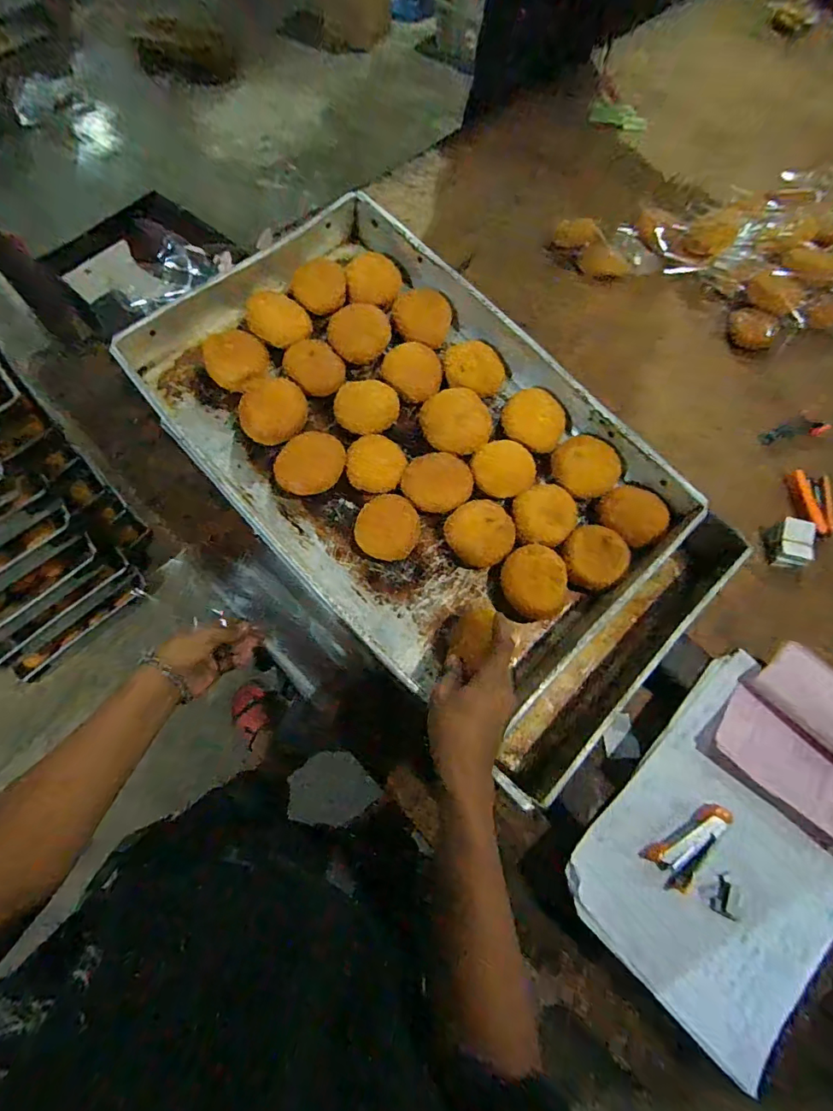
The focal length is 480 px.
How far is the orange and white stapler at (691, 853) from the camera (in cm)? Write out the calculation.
Edge pixels: (660, 872), (731, 813)
Actual size ≈ 9.3 cm
Size in pixels = √((731 − 660)² + (872 − 813)²) = 92 px
Depth = focal length × actual size ÷ size in pixels = 480 × 9.3 ÷ 92 = 48.5 cm
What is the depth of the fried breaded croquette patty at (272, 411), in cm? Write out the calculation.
Edge pixels: (237, 409), (308, 409)
Actual size ≈ 8.8 cm
Size in pixels = 308 − 237 = 71 px
Depth = focal length × actual size ÷ size in pixels = 480 × 8.8 ÷ 71 = 59.5 cm
